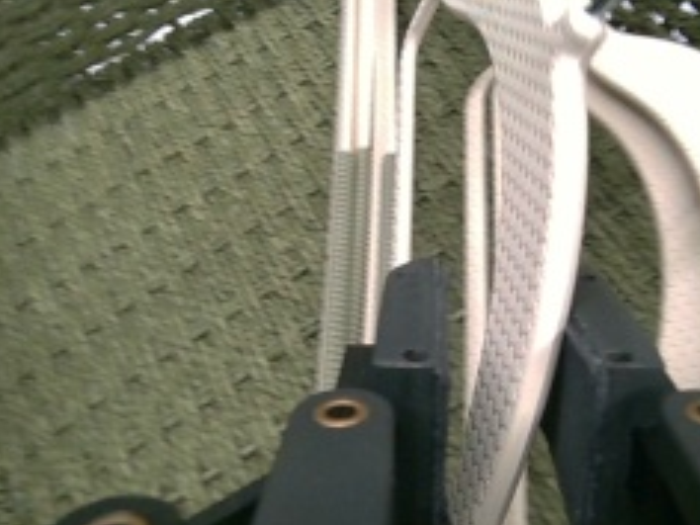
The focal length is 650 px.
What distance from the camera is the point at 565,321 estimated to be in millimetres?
81

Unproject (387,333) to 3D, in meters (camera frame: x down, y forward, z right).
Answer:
(0.009, 0.086, 0.005)

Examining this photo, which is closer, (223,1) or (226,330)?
(226,330)

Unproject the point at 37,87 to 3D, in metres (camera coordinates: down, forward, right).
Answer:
(-0.073, 0.285, -0.129)

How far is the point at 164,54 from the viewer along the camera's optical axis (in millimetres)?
293

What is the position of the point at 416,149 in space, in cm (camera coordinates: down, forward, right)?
(-4.2, 24.1, 2.6)

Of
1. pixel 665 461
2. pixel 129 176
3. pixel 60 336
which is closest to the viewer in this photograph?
pixel 665 461

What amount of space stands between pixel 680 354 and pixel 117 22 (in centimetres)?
26.4

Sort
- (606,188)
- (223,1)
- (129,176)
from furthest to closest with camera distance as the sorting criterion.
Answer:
(223,1), (129,176), (606,188)

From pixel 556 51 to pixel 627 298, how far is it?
0.445 feet

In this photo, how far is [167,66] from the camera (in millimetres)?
291

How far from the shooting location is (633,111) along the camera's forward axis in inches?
3.66

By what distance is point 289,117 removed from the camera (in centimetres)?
26.3

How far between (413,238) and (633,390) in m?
0.155

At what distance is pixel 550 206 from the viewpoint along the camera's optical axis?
7.9 cm

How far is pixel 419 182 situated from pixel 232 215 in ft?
0.231

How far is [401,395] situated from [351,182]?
6.15 inches

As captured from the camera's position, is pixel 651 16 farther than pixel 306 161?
No

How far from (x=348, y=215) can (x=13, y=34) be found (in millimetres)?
153

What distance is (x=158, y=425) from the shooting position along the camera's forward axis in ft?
0.699

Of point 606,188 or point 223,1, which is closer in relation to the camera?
point 606,188

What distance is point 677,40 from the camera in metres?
0.187

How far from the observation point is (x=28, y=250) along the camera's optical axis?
261mm
